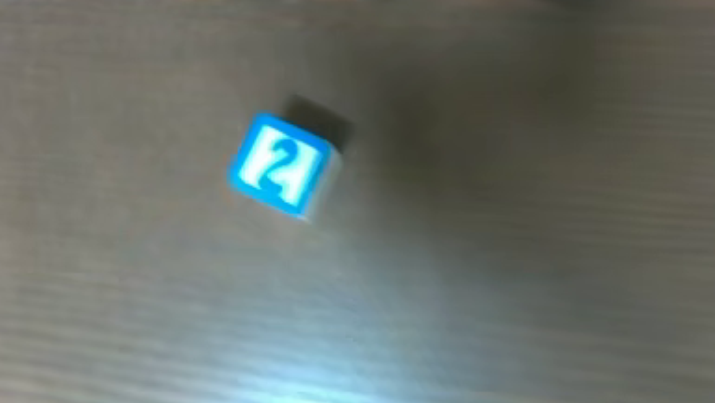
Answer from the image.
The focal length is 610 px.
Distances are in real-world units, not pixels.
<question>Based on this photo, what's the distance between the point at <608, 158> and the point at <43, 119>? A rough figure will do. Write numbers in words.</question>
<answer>Two hundred thirty-eight millimetres</answer>
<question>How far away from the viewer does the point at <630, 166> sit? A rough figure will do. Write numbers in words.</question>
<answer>Two hundred forty-two millimetres</answer>
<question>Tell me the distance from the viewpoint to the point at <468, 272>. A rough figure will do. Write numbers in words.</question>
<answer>Two hundred forty-three millimetres</answer>
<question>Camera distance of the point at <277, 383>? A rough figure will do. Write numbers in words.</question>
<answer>Two hundred forty-four millimetres</answer>
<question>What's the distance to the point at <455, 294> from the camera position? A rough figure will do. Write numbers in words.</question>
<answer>Two hundred forty-two millimetres</answer>
